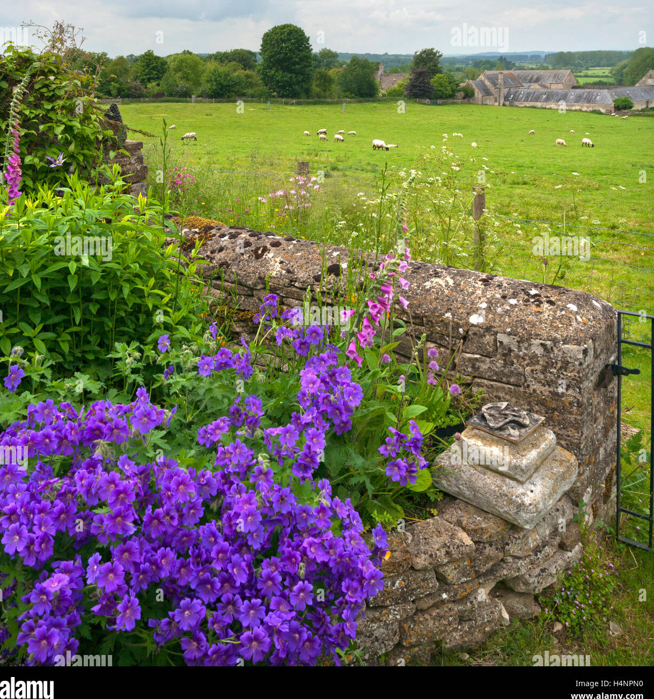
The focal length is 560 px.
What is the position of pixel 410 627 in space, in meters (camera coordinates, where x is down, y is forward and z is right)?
(1.41, 2.89, 0.42)

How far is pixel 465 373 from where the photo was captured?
391 centimetres

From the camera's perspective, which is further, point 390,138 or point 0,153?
point 390,138

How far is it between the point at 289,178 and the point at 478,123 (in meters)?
33.2

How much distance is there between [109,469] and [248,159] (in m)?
16.7

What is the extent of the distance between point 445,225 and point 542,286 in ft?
9.69

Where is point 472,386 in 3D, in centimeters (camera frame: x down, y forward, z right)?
(25, 390, 100)

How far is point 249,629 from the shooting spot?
1992mm

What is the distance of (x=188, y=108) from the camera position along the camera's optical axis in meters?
35.7

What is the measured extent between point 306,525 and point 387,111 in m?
47.9

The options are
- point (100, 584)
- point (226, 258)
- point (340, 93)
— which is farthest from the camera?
point (340, 93)

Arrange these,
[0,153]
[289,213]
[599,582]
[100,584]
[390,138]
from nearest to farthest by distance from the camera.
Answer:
[100,584] → [599,582] → [0,153] → [289,213] → [390,138]

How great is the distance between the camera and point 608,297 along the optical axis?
910 cm

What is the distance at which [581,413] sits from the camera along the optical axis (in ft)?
11.7

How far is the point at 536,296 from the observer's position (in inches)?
149

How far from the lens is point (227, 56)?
54978mm

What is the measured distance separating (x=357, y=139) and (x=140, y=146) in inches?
989

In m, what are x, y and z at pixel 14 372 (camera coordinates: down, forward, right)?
(0.10, 2.38, -1.32)

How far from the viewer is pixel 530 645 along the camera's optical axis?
3242 millimetres

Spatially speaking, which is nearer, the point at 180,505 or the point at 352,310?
the point at 180,505

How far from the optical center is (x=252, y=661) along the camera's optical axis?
1.89 metres

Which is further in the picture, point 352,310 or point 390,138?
point 390,138

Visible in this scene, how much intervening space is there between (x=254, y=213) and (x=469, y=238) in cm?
294
